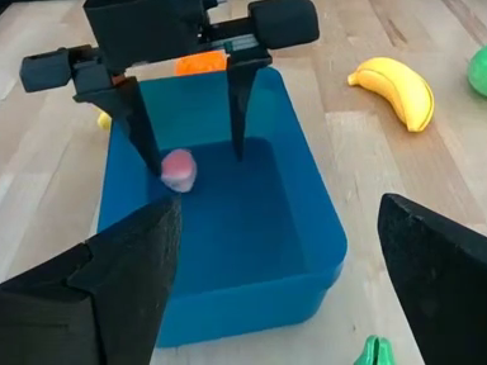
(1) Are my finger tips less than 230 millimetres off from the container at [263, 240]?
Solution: Yes.
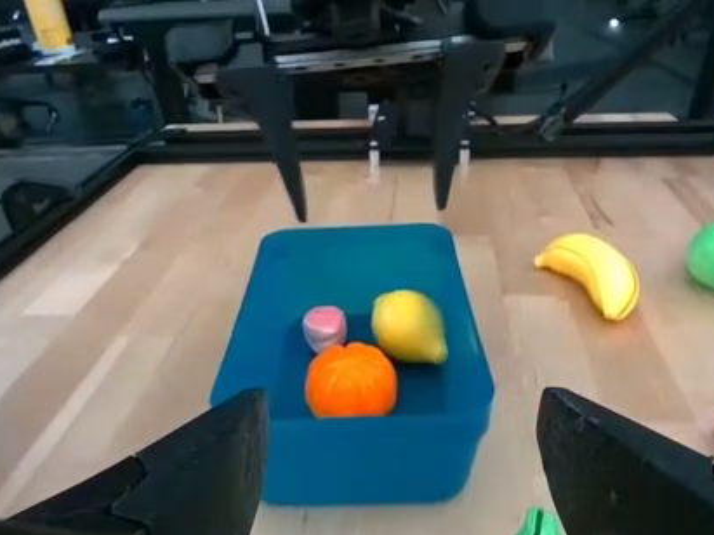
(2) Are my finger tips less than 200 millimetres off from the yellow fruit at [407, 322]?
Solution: No.
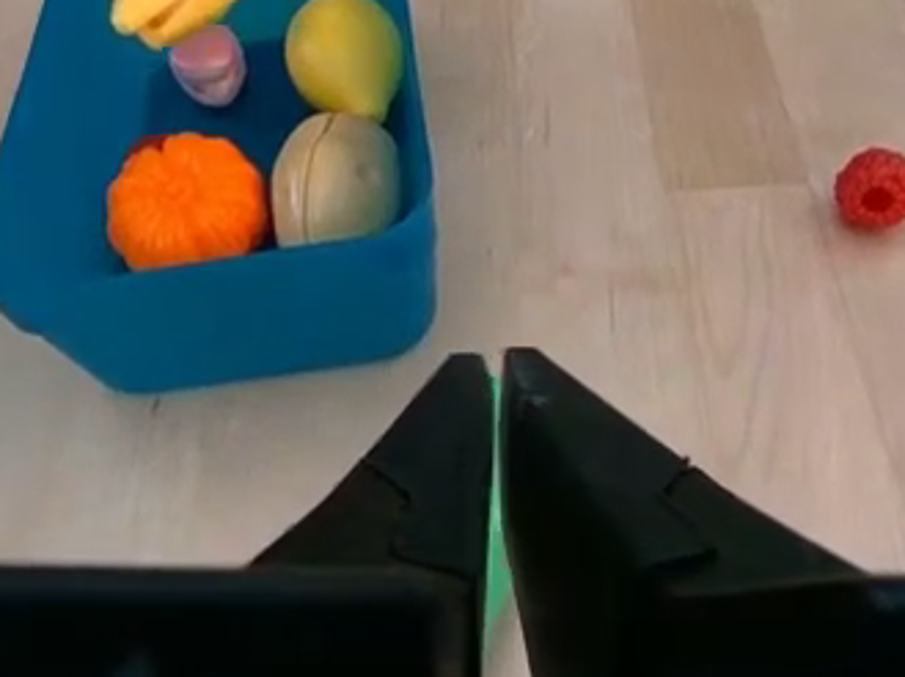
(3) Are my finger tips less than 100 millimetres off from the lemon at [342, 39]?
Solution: No.
